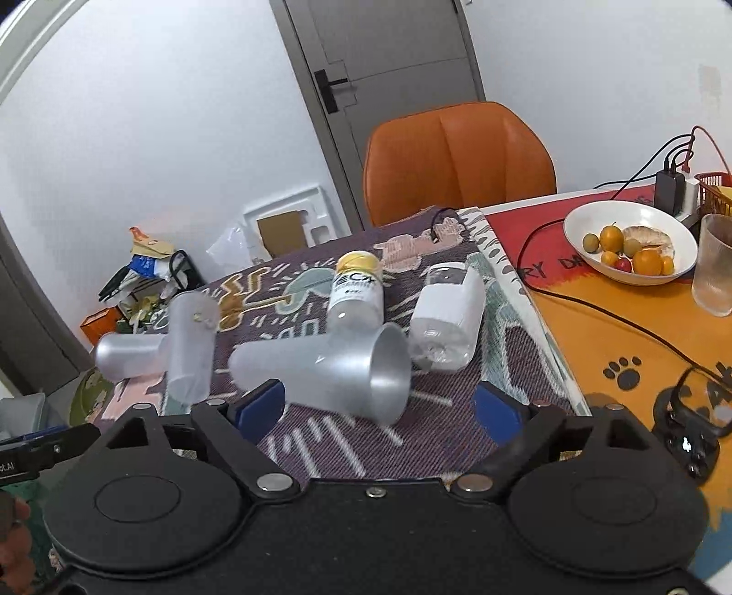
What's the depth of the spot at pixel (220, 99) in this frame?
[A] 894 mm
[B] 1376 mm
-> B
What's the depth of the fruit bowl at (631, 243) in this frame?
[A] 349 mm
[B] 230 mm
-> A
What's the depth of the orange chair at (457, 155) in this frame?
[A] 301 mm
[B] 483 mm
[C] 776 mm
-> C
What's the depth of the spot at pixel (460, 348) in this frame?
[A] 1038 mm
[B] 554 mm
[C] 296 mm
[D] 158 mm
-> C
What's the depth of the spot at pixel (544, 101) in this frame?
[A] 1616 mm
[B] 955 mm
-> B
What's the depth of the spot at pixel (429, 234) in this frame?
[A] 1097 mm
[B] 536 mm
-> B
